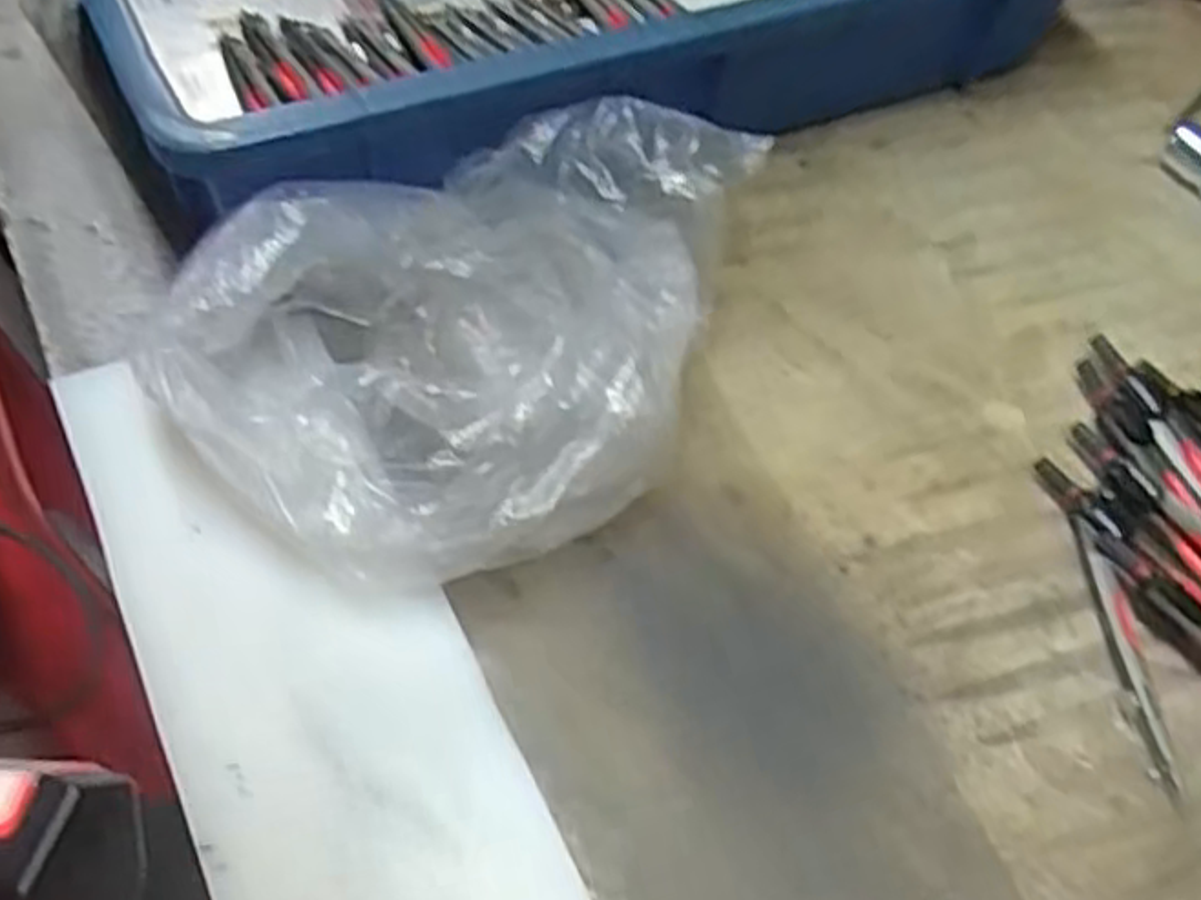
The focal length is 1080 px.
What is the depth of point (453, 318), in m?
0.349
